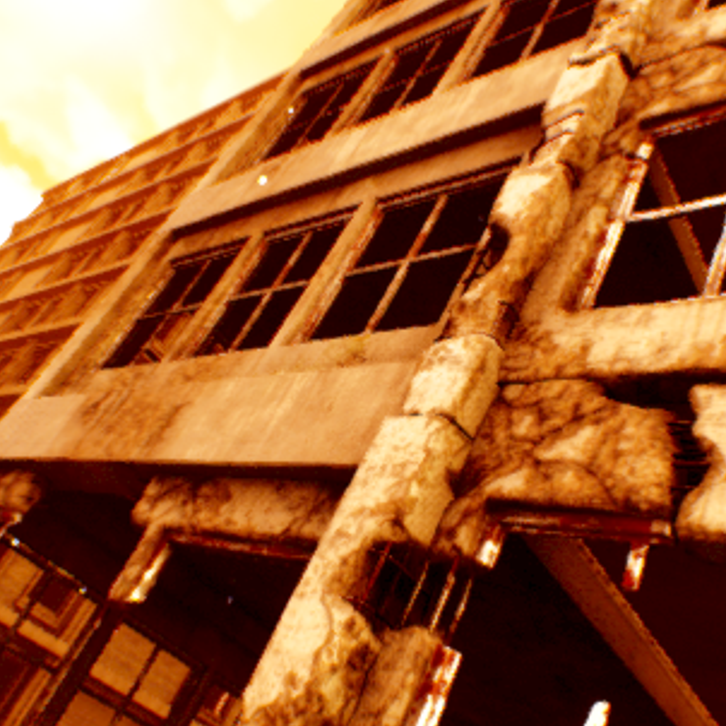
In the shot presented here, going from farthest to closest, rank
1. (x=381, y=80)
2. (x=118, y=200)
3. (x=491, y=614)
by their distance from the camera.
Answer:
(x=118, y=200), (x=381, y=80), (x=491, y=614)

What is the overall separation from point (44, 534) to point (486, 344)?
5153 mm

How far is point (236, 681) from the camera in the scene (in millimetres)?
8438

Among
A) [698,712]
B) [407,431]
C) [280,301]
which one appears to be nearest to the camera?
[407,431]

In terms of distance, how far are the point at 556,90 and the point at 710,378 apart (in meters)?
2.73

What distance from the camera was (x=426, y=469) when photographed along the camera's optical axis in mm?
3274

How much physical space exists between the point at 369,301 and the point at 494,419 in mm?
4799

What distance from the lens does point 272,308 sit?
909 centimetres

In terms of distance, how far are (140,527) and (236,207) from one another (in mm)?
3726

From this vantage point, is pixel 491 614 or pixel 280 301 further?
pixel 280 301

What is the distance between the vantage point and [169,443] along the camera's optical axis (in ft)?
16.2

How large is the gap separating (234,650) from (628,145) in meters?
6.65

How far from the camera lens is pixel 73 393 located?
22.9 feet

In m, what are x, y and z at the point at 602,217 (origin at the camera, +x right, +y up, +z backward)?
(1.31, 0.79, -4.23)

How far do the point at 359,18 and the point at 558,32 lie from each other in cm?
331

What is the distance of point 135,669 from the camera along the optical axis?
2503 centimetres

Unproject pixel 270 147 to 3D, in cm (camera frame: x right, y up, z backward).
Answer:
(-106, 247, -906)

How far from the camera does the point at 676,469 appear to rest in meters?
2.86

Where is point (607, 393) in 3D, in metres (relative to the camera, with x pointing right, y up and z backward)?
(1.07, -0.14, -3.36)

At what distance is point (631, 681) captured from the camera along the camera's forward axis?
16.7 ft

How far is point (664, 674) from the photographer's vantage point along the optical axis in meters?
5.34

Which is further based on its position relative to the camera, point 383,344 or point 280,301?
point 280,301

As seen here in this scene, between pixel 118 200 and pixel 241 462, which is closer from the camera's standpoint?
pixel 241 462
